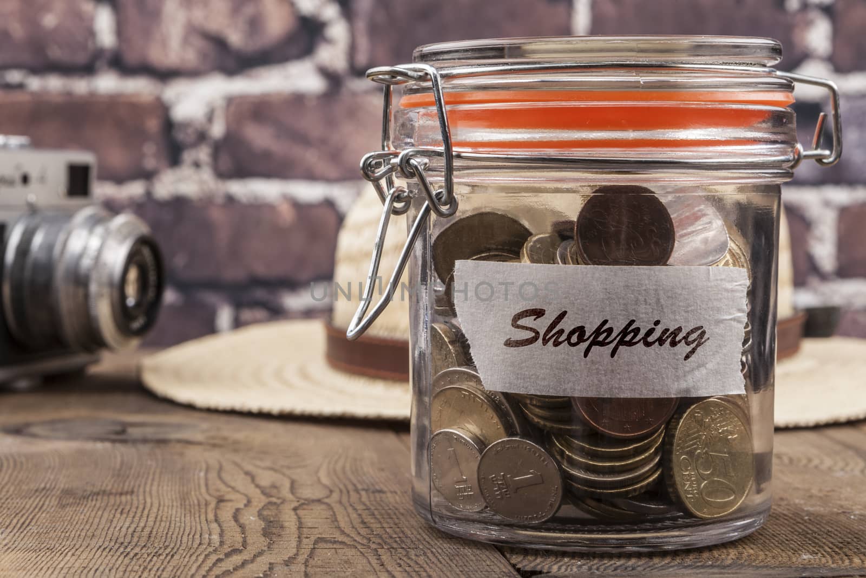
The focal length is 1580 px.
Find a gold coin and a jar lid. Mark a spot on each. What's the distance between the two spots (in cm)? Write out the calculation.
Gold coin: pixel (710, 458), depth ~ 32.4 cm
Jar lid: pixel (608, 51), depth ~ 32.1 cm
Offset in the image plane ~ 8.6 cm
Depth offset = 32.4 - 32.1 = 0.3 cm
Total distance = sqrt(offset in the image plane**2 + depth offset**2) = sqrt(8.6**2 + 0.3**2) = 8.6 cm
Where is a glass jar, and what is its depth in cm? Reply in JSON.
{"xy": [590, 283], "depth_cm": 31.4}
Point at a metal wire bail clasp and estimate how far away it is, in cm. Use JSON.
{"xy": [400, 194], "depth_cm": 35.1}
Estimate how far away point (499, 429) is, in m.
0.324
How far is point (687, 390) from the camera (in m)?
0.319
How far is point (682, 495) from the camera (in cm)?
32.0
